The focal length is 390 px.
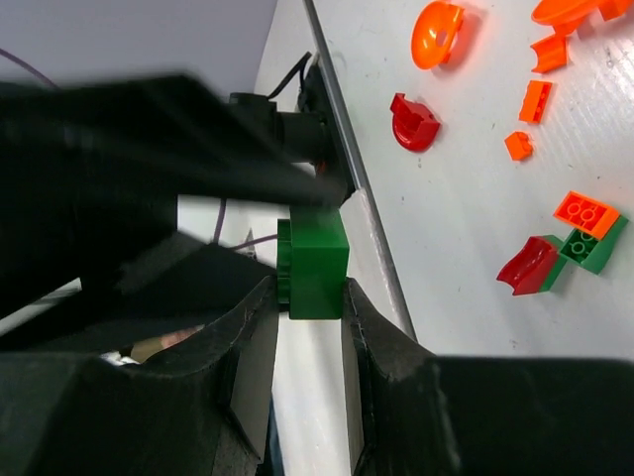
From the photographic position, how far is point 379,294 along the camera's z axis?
414mm

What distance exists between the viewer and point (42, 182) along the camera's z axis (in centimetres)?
10.0

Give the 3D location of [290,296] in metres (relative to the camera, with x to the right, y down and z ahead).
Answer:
(-0.012, 0.021, 0.135)

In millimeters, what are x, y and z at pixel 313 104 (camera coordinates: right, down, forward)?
(-15, -177, 522)

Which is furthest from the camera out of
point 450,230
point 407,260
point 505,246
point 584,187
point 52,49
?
point 52,49

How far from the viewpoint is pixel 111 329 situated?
0.451 feet

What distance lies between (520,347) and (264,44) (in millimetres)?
672

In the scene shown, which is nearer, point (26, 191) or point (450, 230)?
point (26, 191)

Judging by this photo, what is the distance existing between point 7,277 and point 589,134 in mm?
273

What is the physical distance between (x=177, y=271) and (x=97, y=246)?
0.03 metres

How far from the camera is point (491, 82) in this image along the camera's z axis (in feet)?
0.87

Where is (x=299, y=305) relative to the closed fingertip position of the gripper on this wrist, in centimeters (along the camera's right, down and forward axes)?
(-0.4, 0.6, -1.3)

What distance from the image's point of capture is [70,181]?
0.10 m

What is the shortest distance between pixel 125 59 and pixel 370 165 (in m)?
0.53

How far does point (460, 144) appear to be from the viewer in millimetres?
298

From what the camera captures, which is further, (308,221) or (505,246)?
(505,246)

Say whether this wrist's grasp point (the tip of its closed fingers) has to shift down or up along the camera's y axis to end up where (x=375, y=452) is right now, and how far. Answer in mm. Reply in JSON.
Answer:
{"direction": "down", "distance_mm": 16}

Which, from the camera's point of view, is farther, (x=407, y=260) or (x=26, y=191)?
(x=407, y=260)

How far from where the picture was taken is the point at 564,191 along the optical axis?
224 millimetres

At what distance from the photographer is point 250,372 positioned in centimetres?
8.7

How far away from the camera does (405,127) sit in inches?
13.09

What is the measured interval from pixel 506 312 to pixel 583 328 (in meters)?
0.05

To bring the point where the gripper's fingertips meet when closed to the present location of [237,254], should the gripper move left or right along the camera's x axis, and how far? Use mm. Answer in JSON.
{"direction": "left", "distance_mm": 36}

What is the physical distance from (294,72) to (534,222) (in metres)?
0.42

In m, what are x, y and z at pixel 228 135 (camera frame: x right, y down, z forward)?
(-0.035, -0.037, 0.142)

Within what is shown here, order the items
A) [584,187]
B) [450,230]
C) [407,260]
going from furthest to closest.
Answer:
[407,260] → [450,230] → [584,187]

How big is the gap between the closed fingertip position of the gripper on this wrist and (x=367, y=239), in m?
0.29
